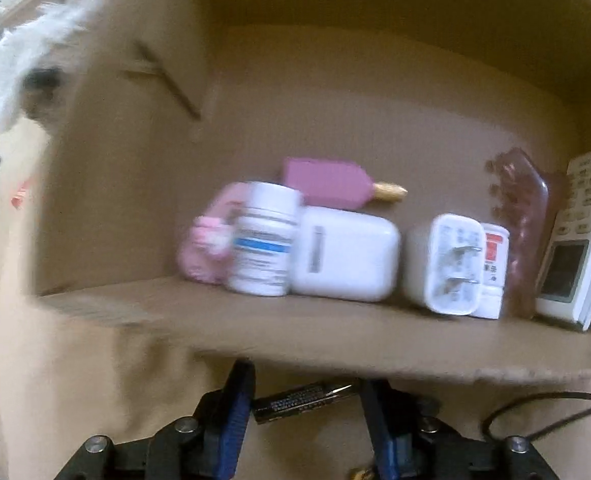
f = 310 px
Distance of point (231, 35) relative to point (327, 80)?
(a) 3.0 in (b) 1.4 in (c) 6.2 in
a
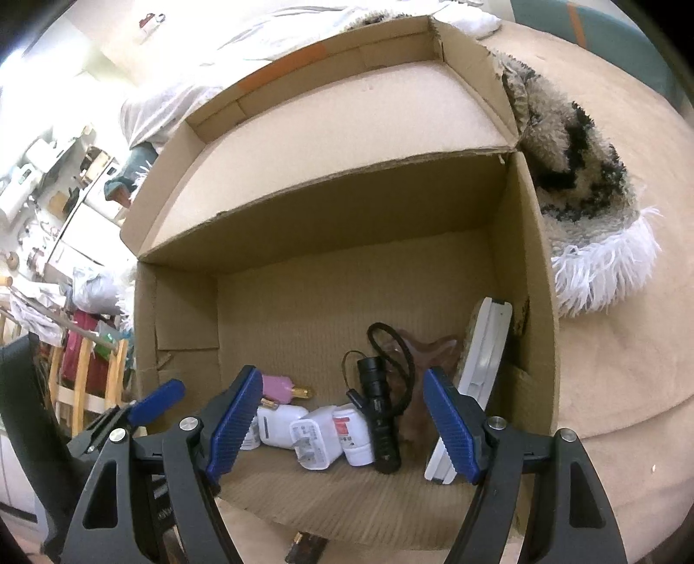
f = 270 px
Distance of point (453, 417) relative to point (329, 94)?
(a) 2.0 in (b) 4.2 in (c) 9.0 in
c
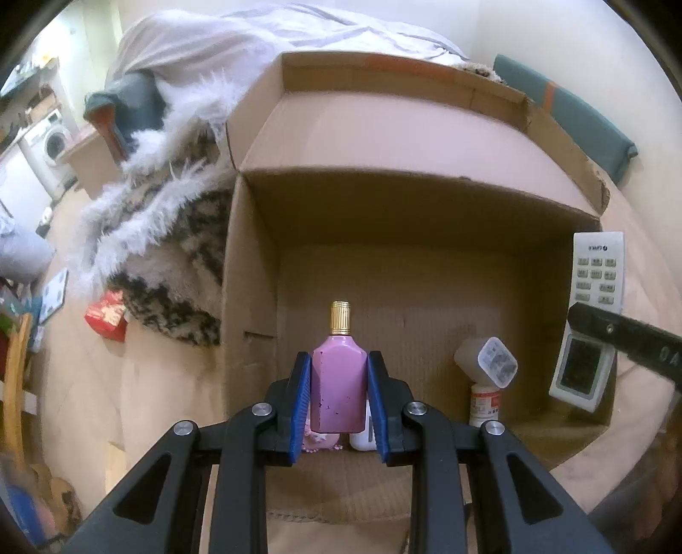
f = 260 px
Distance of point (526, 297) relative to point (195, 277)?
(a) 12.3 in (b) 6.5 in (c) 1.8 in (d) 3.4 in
a
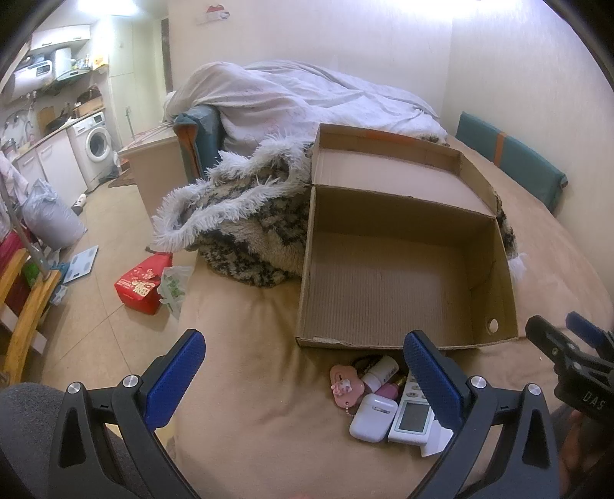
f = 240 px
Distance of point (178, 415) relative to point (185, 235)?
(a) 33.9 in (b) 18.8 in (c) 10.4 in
c
